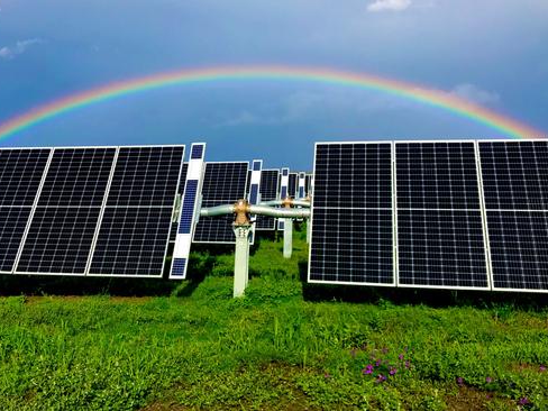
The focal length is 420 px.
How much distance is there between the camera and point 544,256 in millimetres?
10204

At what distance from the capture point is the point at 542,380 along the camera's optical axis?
6086 millimetres

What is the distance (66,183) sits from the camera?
12532 millimetres

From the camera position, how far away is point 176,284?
492 inches

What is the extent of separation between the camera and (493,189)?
11.4 meters

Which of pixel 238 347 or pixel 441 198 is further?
pixel 441 198

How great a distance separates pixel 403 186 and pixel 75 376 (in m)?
9.20

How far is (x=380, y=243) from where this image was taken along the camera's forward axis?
1072cm

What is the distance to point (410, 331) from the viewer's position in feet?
27.7

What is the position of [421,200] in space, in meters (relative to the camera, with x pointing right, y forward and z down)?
(3.86, 11.38, -0.13)

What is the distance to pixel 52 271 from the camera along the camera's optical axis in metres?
10.5

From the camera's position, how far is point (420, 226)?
1091 cm

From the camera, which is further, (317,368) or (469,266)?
(469,266)

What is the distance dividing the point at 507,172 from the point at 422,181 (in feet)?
7.08

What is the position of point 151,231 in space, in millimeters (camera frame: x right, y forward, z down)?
(-3363, 11200, 721)

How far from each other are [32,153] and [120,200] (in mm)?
4215

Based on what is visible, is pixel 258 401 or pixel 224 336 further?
pixel 224 336

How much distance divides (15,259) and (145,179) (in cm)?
418

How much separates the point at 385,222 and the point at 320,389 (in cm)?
610

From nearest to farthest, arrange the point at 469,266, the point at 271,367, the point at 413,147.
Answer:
1. the point at 271,367
2. the point at 469,266
3. the point at 413,147

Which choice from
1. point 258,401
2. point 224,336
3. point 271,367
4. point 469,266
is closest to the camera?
point 258,401

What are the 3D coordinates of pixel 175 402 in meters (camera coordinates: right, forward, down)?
(-1.29, 5.41, 2.59)

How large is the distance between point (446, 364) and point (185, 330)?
4813 millimetres
